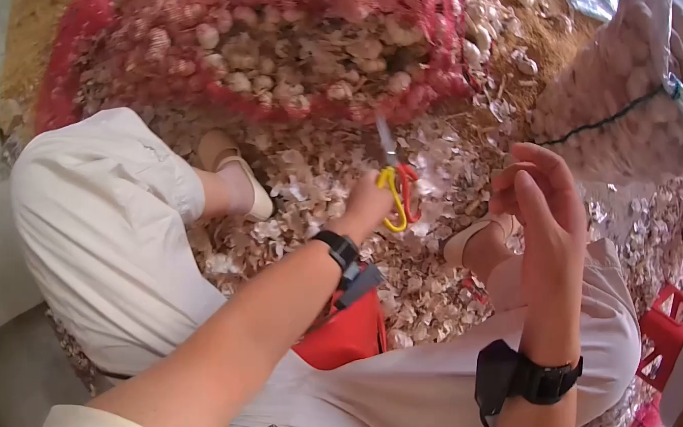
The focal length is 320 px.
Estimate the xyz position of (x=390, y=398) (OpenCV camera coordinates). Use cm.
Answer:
(5.6, 19.0, 28.3)

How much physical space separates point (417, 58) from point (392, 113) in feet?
0.397

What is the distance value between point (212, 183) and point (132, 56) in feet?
1.032

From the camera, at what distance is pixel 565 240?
0.184m

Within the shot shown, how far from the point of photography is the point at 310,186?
24.90 inches

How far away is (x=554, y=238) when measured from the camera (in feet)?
0.611

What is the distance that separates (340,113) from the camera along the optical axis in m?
0.626

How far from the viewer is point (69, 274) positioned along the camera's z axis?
210 millimetres

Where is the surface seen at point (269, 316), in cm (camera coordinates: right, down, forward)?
(-6.8, 9.9, 28.5)

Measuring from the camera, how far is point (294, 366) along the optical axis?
361 millimetres

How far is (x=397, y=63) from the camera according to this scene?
55.2 centimetres

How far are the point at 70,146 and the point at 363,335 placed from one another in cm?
47.9

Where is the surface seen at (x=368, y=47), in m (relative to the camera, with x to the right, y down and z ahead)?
(0.053, -0.286, 0.490)

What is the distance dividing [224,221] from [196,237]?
7.9cm

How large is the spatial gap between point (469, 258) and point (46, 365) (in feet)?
5.118

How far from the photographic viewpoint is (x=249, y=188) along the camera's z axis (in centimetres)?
57.3

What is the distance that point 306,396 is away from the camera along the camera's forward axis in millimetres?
302

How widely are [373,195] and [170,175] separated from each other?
0.282 metres
